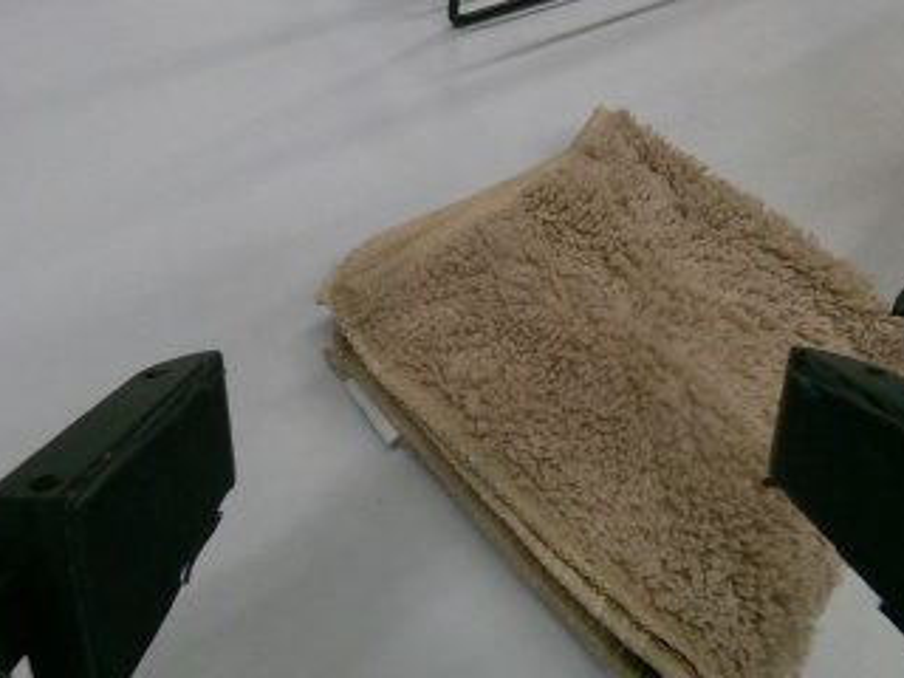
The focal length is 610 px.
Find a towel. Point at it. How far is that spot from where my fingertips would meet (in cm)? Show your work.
Where the fingertips would meet: pixel (494, 374), depth: about 11.2 cm
Towel: pixel (572, 317), depth: about 15.6 cm
Forward = object depth - fingertip depth = 15.6 - 11.2 = 4.4 cm
Right of the fingertips: about 2.4 cm
Down from the fingertips: about -1.2 cm
Total distance = sqrt(forward^2 + right^2 + down^2) = sqrt(4.4^2 + 2.4^2 + (-1.2)^2) = 5.2 cm
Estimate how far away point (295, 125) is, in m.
0.20
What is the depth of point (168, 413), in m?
0.08
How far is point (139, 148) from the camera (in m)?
0.19
